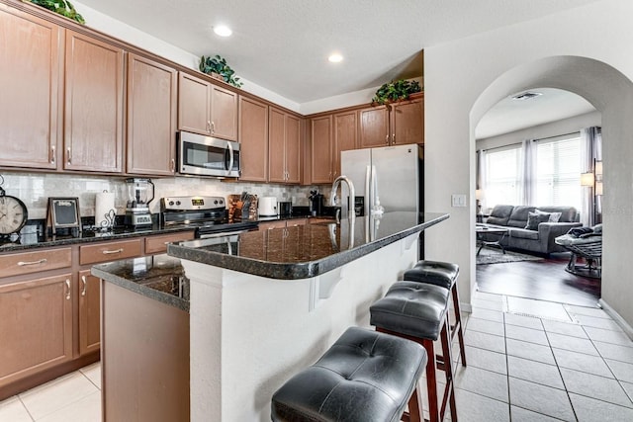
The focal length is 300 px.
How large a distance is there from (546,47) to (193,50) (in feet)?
11.2

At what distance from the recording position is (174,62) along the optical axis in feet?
9.22

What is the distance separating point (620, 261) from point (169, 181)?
4.42 metres

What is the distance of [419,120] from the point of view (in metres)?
3.63

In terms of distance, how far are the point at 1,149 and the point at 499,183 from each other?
908 centimetres

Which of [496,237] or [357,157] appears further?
[496,237]

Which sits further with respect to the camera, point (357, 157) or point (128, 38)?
point (357, 157)

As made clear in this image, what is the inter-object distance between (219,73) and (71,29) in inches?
54.2

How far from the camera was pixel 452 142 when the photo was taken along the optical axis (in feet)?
9.98

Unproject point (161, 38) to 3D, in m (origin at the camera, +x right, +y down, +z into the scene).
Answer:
(-1.54, -1.72, 2.96)

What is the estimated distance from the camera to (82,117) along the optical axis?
2.23 meters

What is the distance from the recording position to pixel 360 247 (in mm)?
838

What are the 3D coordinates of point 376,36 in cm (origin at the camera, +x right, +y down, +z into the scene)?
(59, -171, 291)

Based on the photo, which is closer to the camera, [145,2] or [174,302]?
[174,302]

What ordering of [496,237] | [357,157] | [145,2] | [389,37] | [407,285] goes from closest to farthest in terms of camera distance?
[407,285] → [145,2] → [389,37] → [357,157] → [496,237]

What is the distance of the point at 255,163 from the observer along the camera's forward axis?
12.5 feet

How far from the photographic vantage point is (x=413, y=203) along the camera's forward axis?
3.26 metres

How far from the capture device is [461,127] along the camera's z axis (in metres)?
2.99

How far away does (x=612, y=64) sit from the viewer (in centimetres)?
240

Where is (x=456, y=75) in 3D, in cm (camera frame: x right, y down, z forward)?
(142, -137, 300)

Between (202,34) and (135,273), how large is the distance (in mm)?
2640

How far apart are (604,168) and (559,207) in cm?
392

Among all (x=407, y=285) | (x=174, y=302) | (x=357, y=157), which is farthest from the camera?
(x=357, y=157)
